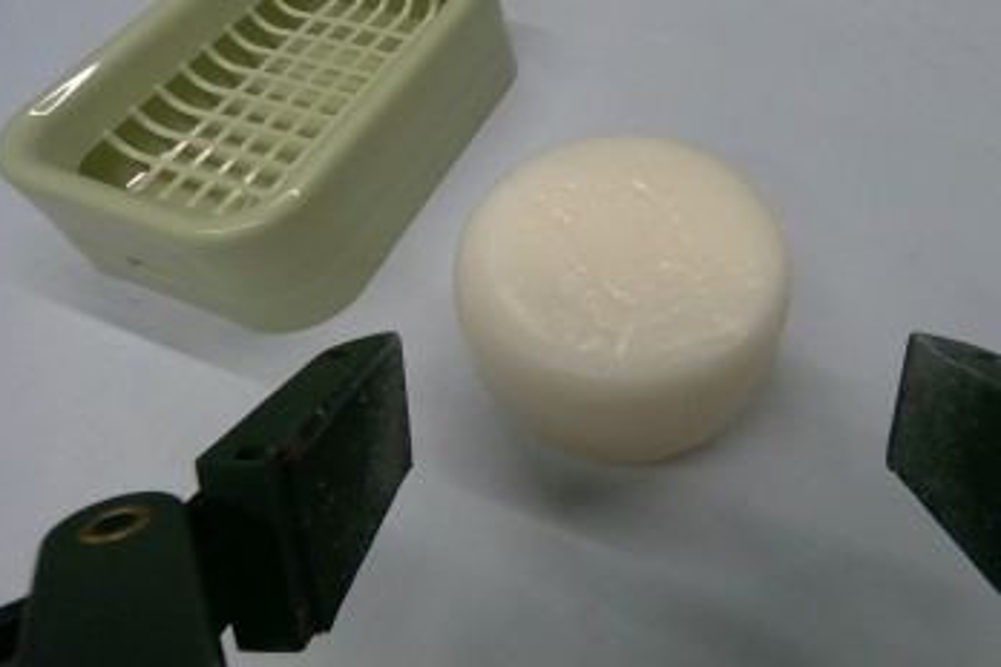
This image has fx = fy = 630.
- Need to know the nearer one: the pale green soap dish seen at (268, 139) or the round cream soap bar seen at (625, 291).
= round cream soap bar
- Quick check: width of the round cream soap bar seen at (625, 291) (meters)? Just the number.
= 0.060
